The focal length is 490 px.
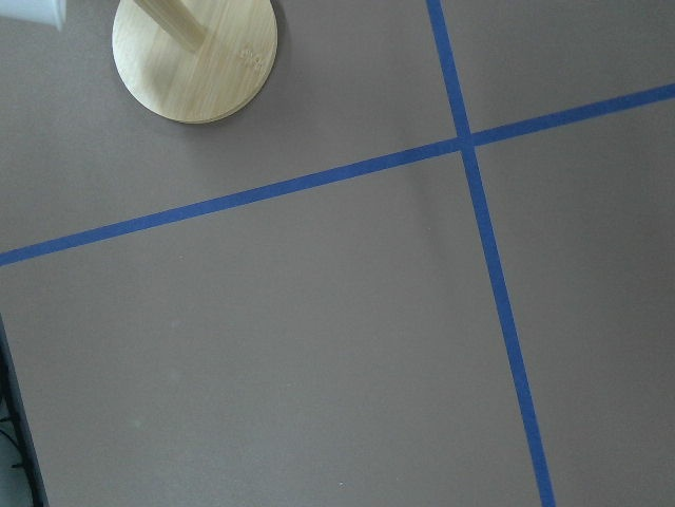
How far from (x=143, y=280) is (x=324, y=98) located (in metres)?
0.200

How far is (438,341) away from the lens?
14.56 inches

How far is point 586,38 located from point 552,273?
17.0 centimetres

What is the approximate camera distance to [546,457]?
366 millimetres

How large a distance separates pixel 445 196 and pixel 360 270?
8.4 cm

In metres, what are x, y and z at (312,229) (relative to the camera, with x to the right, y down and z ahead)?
(-0.019, -0.020, 0.376)

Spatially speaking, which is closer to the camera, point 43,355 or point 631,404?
point 631,404

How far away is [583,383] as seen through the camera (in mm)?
361

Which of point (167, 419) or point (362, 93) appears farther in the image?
point (167, 419)

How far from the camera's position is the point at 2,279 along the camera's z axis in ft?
1.319

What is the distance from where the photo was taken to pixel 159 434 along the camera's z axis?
1.293ft

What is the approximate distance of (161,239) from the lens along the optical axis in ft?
1.271

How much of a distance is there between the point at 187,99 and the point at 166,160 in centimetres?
5.0

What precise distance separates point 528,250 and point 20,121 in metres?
0.412

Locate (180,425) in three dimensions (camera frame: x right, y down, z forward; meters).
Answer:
(-0.126, 0.135, 0.392)

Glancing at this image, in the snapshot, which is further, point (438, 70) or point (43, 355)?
point (43, 355)

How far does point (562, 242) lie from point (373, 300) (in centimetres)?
14.4

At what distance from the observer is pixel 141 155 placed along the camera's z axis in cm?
38.6

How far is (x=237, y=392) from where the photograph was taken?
0.386m

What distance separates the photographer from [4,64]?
1.294 ft

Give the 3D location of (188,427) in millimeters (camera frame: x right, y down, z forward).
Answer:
(-119, 136, 392)
